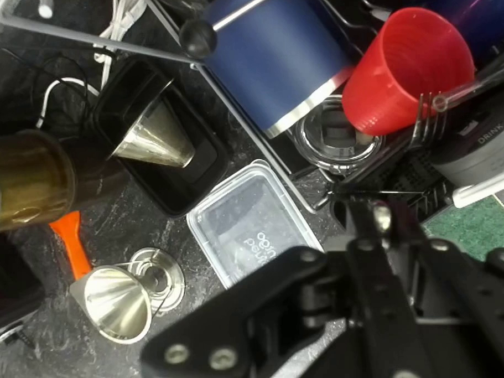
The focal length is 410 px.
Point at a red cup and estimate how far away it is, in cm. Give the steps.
Location: (416, 61)
Edges: (345, 112), (456, 29)
Apparent size = √((456 - 345)² + (112 - 29)²) = 139 px
True size ≈ 10.3 cm
Depth = focal length · true size / apparent size = 410 · 10.3 / 139 = 30.4 cm
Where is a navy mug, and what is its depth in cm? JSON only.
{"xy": [280, 66], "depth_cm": 30.0}
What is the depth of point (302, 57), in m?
0.303
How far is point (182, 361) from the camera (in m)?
0.081
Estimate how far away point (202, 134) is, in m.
0.552
